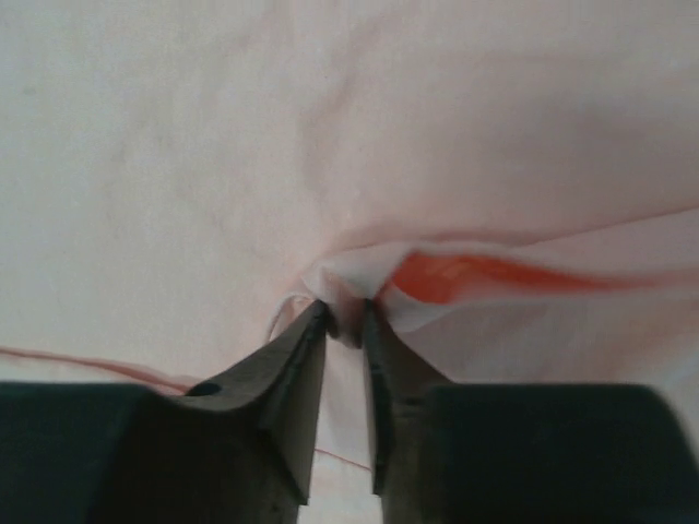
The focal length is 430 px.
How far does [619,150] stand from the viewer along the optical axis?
0.139 m

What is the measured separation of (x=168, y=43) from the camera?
146mm

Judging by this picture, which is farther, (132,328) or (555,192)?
(132,328)

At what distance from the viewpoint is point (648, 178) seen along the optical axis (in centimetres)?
14.0

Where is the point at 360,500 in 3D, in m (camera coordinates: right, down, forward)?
(0.001, 0.107, 0.190)

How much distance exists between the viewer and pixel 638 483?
0.029 m

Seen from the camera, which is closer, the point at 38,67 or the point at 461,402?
the point at 461,402

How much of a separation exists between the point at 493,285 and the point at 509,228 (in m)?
0.021

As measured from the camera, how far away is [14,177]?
0.548 ft

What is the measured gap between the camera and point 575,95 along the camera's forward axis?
0.446 feet

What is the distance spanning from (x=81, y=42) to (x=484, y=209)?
15.3cm

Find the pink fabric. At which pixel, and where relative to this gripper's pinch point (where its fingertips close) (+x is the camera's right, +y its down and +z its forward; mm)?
(164, 164), offset (-66, -54, 9)

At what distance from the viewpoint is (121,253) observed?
0.558 feet

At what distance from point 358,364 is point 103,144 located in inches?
5.04

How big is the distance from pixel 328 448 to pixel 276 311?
2.60 inches

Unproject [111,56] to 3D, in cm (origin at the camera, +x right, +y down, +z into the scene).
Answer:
(-8.7, -7.2, 15.0)

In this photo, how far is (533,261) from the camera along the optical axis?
146 millimetres

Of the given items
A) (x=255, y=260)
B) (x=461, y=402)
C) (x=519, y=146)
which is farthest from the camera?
(x=255, y=260)
